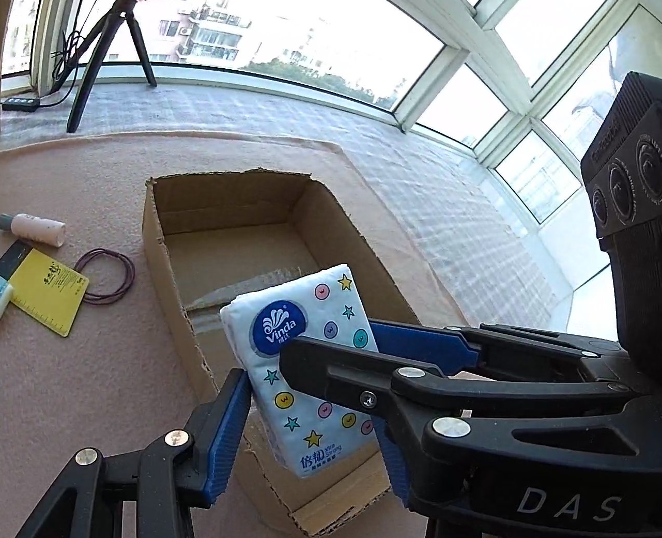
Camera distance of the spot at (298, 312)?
The range from the camera to the spot at (298, 312) is 11.4 cm.

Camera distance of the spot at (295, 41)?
The range from the camera to the spot at (295, 41) is 53.5 cm.

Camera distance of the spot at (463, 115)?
The range from the camera to the spot at (463, 115) is 107.6 cm.

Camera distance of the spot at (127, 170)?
The range from the camera to the spot at (127, 170) is 27.3 cm.

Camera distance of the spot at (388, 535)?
The range from the camera to the spot at (388, 535) is 18.7 cm.

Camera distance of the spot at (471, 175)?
The range from the camera to the spot at (471, 175) is 105.6 cm.

